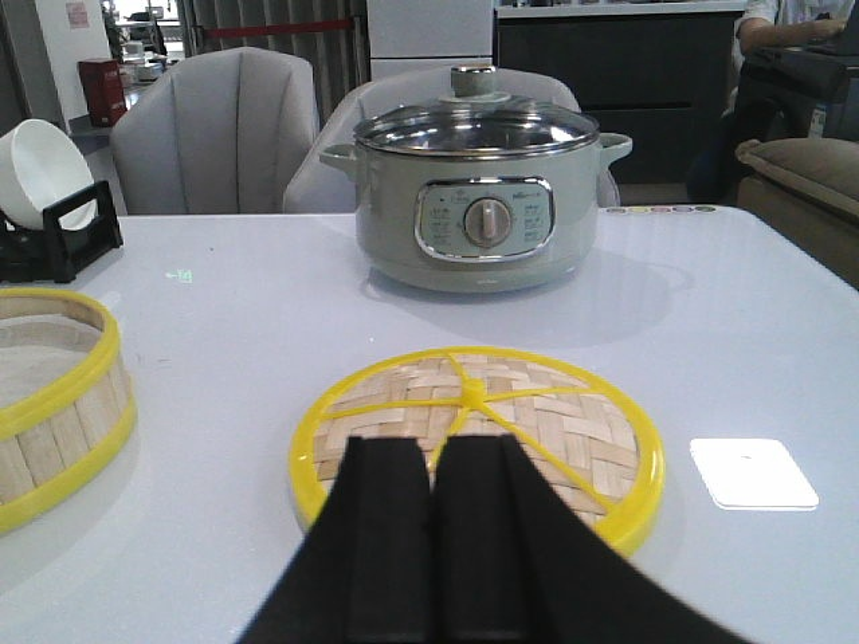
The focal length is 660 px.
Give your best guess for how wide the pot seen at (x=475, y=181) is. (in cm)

25.6

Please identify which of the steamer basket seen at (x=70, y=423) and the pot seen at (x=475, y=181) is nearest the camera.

steamer basket

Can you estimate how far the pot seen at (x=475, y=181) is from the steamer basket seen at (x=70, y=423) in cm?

34.4

